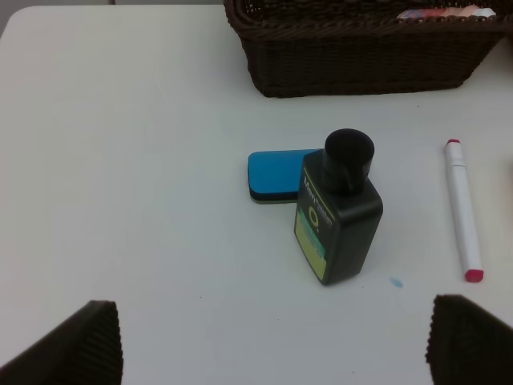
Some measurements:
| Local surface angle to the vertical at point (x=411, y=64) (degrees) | 10 deg |
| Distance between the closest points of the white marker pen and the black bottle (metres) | 0.089 m |
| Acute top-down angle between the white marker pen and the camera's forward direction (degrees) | 4 deg |
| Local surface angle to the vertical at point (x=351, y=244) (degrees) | 0 deg |
